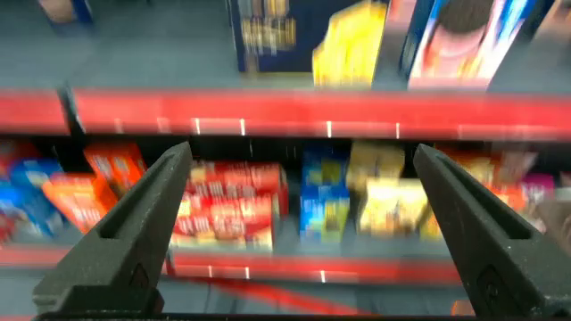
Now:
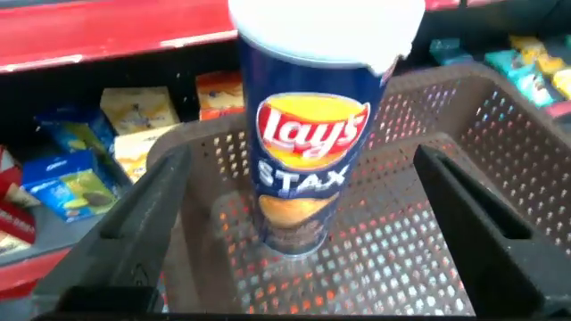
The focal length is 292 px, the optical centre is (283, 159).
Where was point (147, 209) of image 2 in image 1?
on the gripper
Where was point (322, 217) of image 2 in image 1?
out of view
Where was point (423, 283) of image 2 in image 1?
out of view
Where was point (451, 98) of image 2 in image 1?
out of view
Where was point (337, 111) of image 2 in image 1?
out of view
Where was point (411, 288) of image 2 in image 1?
out of view
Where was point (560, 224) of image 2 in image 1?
out of view
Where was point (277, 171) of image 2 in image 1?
out of view
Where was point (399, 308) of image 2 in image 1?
out of view
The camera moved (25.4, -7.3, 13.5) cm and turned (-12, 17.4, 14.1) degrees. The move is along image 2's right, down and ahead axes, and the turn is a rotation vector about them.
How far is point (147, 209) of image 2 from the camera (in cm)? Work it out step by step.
In image 1: it moves with the camera, so can't triangulate
Estimated depth ≈ 8.1 cm
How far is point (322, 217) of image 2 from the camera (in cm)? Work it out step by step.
In image 1: out of view, so can't triangulate
Estimated depth ≈ 20.2 cm
